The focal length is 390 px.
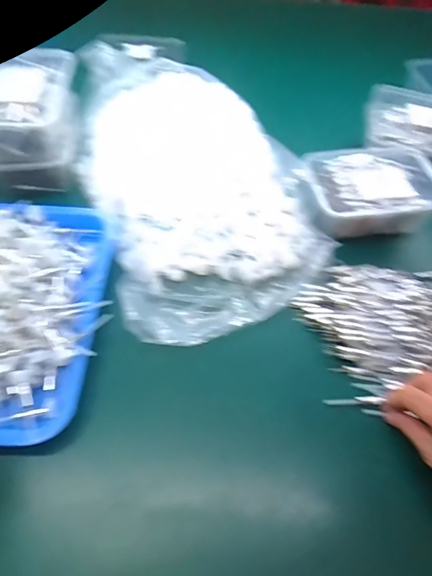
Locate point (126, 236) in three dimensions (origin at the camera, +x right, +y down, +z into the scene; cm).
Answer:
(-11.2, -6.5, 49.1)

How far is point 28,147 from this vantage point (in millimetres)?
484

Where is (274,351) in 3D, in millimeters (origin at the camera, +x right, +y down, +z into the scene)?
(65, 71, 437)

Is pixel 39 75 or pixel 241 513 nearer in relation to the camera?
pixel 241 513

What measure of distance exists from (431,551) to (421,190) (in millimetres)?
406

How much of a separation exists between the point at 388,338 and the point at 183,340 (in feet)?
0.72

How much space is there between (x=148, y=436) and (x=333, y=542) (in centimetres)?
22.1

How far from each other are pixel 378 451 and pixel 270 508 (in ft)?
0.43

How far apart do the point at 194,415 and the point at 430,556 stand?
0.26 meters

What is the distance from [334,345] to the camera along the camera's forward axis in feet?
1.39

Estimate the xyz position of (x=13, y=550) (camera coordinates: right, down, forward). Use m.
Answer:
(-0.193, 0.251, 0.376)

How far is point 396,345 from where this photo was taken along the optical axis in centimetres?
41.9

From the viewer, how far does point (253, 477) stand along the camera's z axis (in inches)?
17.20

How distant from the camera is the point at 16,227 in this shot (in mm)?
441

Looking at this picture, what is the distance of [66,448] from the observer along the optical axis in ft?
1.38

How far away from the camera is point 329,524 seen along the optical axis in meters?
0.40

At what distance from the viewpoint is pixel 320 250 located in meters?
0.49

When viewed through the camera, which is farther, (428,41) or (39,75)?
(428,41)

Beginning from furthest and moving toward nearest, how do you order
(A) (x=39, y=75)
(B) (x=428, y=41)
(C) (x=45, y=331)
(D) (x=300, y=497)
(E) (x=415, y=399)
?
(B) (x=428, y=41)
(A) (x=39, y=75)
(D) (x=300, y=497)
(C) (x=45, y=331)
(E) (x=415, y=399)

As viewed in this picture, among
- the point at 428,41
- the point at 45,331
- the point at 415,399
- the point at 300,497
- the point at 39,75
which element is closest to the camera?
the point at 415,399

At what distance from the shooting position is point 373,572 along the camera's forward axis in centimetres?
37.6

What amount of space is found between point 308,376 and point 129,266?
0.779 ft

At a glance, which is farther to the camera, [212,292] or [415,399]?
[212,292]
